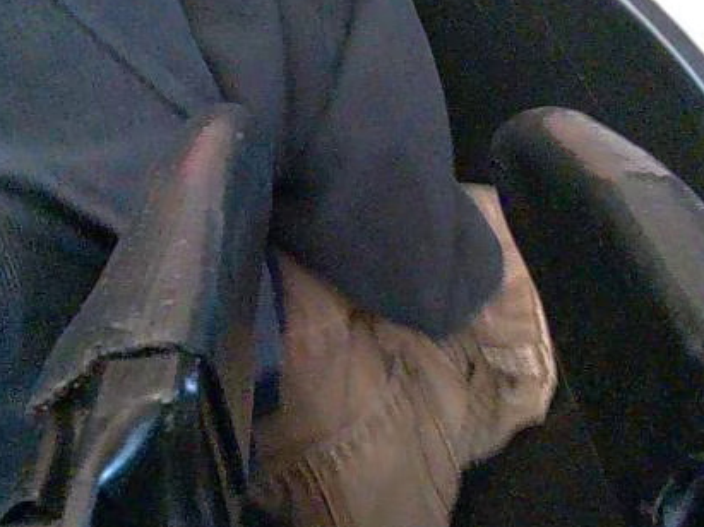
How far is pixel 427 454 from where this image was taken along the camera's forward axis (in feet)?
0.763

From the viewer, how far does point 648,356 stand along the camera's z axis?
66 mm

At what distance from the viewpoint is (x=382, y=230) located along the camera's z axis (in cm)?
18.2

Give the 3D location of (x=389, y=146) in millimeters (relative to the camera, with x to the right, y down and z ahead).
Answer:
(9, -30, 176)

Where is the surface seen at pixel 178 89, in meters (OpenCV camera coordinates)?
(-0.034, -0.034, 0.131)

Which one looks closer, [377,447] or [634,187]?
[634,187]

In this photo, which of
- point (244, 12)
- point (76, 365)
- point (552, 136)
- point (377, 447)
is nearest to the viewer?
point (76, 365)

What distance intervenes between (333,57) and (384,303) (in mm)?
68

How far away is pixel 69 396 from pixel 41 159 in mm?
67

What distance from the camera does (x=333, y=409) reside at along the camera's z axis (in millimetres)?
213

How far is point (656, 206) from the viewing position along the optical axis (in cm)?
6.9

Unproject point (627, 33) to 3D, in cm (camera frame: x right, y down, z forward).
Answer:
(8.1, -6.8, 20.3)

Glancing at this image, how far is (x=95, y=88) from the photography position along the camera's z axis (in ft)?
0.407

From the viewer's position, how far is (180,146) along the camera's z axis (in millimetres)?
83

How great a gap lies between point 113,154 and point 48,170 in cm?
1.1

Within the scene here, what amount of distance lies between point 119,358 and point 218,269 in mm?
12

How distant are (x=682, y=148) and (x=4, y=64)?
7.41 inches

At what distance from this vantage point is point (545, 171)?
0.086m

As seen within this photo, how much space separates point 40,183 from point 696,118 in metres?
0.184

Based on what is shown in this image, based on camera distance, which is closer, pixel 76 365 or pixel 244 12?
pixel 76 365

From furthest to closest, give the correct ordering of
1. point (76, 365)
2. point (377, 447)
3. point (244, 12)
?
point (377, 447)
point (244, 12)
point (76, 365)

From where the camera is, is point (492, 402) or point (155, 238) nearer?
point (155, 238)

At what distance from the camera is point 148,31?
0.138m
